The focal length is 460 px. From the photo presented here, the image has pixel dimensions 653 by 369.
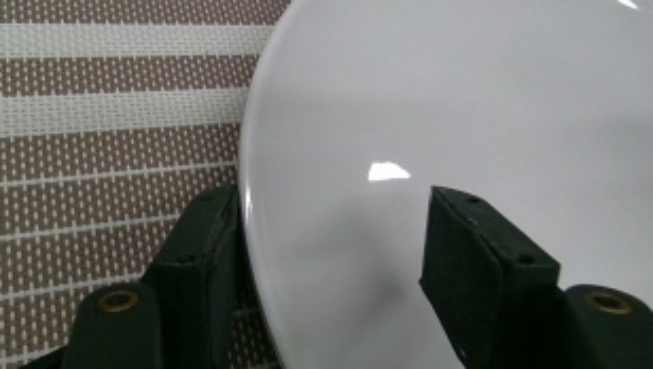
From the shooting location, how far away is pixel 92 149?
4.32 inches

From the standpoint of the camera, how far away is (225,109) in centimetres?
12.7

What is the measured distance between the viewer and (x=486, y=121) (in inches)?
6.01

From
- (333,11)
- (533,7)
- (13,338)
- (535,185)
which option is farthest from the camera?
(533,7)

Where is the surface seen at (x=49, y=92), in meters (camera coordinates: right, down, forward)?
(-0.070, -0.023, 0.112)

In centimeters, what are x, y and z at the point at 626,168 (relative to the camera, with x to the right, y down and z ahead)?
(10.6, -0.5, 16.9)

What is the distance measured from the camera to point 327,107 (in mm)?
115

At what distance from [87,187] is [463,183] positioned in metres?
0.10

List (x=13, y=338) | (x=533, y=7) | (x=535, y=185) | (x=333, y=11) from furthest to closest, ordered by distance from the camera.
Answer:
1. (x=533, y=7)
2. (x=535, y=185)
3. (x=333, y=11)
4. (x=13, y=338)

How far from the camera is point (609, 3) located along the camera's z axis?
0.599 ft

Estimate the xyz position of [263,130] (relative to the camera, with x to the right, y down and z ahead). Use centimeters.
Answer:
(-1.4, -1.2, 9.9)

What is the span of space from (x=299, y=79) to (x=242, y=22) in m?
0.04

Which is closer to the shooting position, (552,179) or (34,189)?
(34,189)

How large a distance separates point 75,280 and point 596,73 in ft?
0.61

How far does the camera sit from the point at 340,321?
0.09 m

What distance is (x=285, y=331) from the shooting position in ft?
0.29

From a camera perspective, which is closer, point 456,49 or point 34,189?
point 34,189

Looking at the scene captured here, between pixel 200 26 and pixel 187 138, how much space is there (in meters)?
0.04

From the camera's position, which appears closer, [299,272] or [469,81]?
[299,272]

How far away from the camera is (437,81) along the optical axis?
148 millimetres

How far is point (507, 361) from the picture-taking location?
0.237 ft

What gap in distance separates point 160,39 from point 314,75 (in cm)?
4.9
